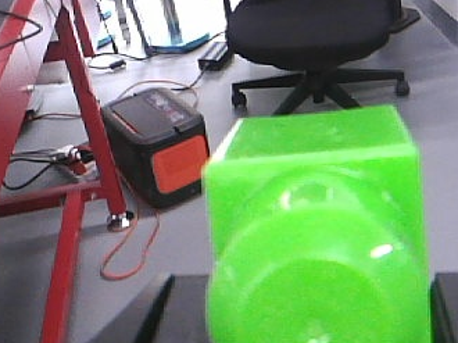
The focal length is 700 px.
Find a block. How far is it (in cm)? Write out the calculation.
Location: (317, 224)
Opposite edges: (206, 307), (429, 292)
Size in pixels = sqrt((429 - 206)^2 + (307 - 292)^2) = 224 px
Real size ≈ 2.9 cm
Depth = focal length * real size / size in pixels = 700 * 2.9 / 224 = 9.1 cm
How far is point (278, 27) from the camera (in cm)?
206.8
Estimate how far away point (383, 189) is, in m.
0.10
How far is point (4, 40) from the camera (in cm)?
119.3
